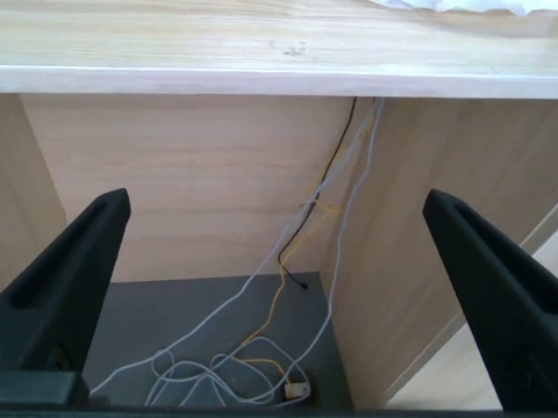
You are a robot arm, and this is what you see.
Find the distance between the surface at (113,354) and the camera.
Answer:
104.4cm
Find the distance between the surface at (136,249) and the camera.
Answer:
108.2cm
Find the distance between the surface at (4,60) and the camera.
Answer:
25.0cm
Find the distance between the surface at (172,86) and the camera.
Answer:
26.0cm
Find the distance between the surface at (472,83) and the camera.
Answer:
30.1cm
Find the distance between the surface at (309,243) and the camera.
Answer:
117.5cm
